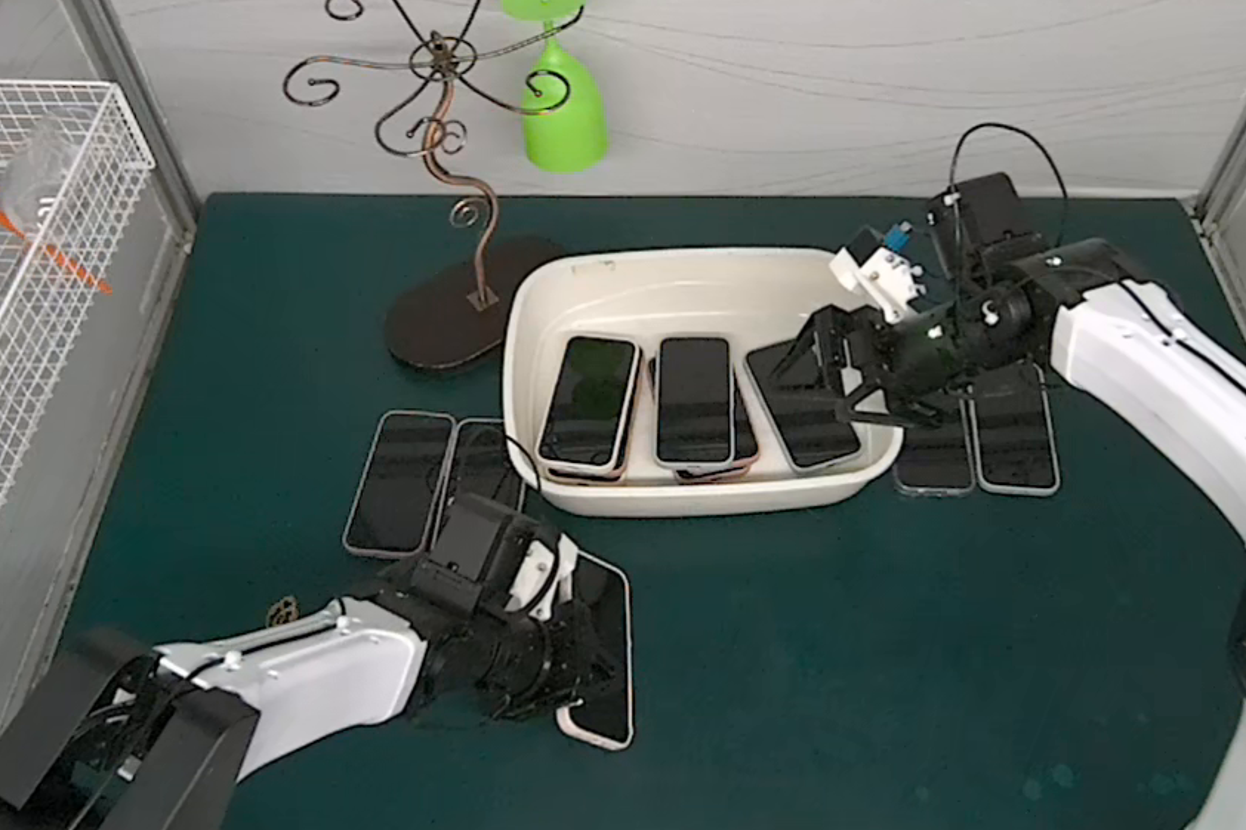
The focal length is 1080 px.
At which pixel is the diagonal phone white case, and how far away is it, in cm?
(1014, 451), 100.8 cm
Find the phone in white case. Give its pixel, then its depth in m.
(921, 466), 1.012 m
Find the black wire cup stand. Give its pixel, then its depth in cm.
(452, 55), 91.7 cm
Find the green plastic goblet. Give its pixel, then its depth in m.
(566, 120), 1.017 m
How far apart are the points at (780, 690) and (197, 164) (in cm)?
84.9
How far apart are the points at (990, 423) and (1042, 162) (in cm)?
38.2
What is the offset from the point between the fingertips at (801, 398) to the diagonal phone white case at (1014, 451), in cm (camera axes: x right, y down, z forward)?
21.6, 6.1, 13.6
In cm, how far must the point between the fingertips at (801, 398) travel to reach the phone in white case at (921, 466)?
20.6
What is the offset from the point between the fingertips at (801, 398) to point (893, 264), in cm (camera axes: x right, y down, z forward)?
6.7, -10.7, -3.4
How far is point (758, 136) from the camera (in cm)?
114.8
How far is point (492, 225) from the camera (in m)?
1.059
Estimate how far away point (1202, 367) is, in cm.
58.0
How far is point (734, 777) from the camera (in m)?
0.841
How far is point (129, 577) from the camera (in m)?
0.999
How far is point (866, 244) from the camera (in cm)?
84.5
